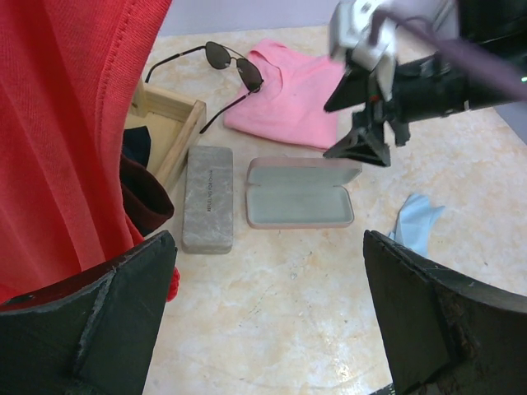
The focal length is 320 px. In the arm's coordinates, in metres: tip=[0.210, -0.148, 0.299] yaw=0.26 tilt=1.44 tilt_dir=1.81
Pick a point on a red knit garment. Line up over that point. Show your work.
Red knit garment: pixel (86, 76)
Going straight down, the gripper lands at: (233, 338)
Error right in the image ≈ -0.066 m
Error up in the image ≈ 0.017 m
Image right, in the arm's axes = (cos(yaw), sin(yaw)) = (cos(0.26), sin(0.26)) = (0.966, 0.257)
Image up, in the arm's axes = (-sin(yaw), cos(yaw)) = (-0.257, 0.966)
Move = error right × image right + error up × image up = -0.066 × (0.966, 0.257) + 0.017 × (-0.257, 0.966) = (-0.068, -0.001) m
Goal = tip + move = (0.210, -0.148) + (-0.068, -0.001) = (0.142, -0.149) m
Distance to move = √((-0.068)² + (-0.001)²) = 0.068 m
Lined up already (within 0.02 m)? 0.068 ≥ 0.02, so no
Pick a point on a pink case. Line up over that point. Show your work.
Pink case: pixel (293, 192)
Going straight down, the gripper lands at: (233, 338)
Error right in the image ≈ 0.079 m
Error up in the image ≈ 0.217 m
Image right, in the arm's axes = (cos(yaw), sin(yaw)) = (cos(0.26), sin(0.26)) = (0.966, 0.257)
Image up, in the arm's axes = (-sin(yaw), cos(yaw)) = (-0.257, 0.966)
Move = error right × image right + error up × image up = 0.079 × (0.966, 0.257) + 0.217 × (-0.257, 0.966) = (0.021, 0.230) m
Goal = tip + move = (0.210, -0.148) + (0.021, 0.230) = (0.231, 0.082) m
Distance to move = √(0.021² + 0.230²) = 0.231 m
Lined up already (within 0.02 m)? 0.231 ≥ 0.02, so no
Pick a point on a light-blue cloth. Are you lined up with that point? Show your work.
Light-blue cloth: pixel (417, 216)
Going straight down, the gripper lands at: (233, 338)
Error right in the image ≈ 0.287 m
Error up in the image ≈ 0.195 m
Image right, in the arm's axes = (cos(yaw), sin(yaw)) = (cos(0.26), sin(0.26)) = (0.966, 0.257)
Image up, in the arm's axes = (-sin(yaw), cos(yaw)) = (-0.257, 0.966)
Move = error right × image right + error up × image up = 0.287 × (0.966, 0.257) + 0.195 × (-0.257, 0.966) = (0.227, 0.262) m
Goal = tip + move = (0.210, -0.148) + (0.227, 0.262) = (0.437, 0.114) m
Distance to move = √(0.227² + 0.262²) = 0.347 m
Lined up (within 0.02 m)? 0.347 ≥ 0.02, so no
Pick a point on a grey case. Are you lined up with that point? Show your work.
Grey case: pixel (207, 216)
Going straight down, the gripper lands at: (233, 338)
Error right in the image ≈ -0.046 m
Error up in the image ≈ 0.145 m
Image right, in the arm's axes = (cos(yaw), sin(yaw)) = (cos(0.26), sin(0.26)) = (0.966, 0.257)
Image up, in the arm's axes = (-sin(yaw), cos(yaw)) = (-0.257, 0.966)
Move = error right × image right + error up × image up = -0.046 × (0.966, 0.257) + 0.145 × (-0.257, 0.966) = (-0.082, 0.128) m
Goal = tip + move = (0.210, -0.148) + (-0.082, 0.128) = (0.128, -0.020) m
Distance to move = √((-0.082)² + 0.128²) = 0.152 m
Lined up (within 0.02 m)? 0.152 ≥ 0.02, so no
